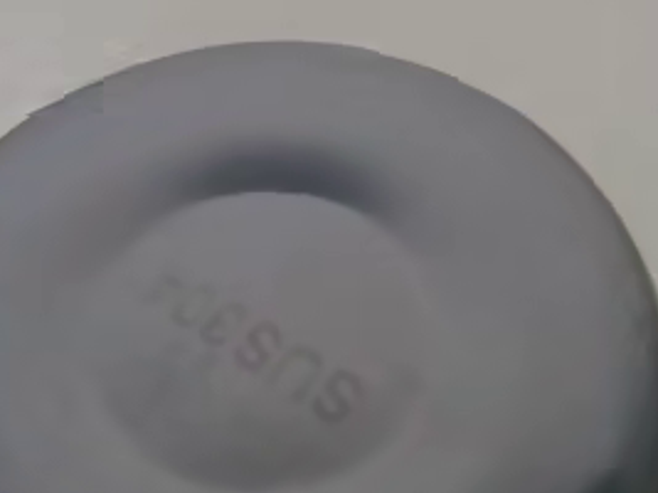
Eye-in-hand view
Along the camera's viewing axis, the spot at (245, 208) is 6.4 cm out.
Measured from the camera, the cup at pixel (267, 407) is 5.9 cm away.
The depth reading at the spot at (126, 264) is 6.3 cm.
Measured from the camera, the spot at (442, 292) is 6.2 cm away.
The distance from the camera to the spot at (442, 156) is 6.7 cm.
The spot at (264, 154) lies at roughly 6.6 cm from the camera.
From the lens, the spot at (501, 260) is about 6.3 cm away.
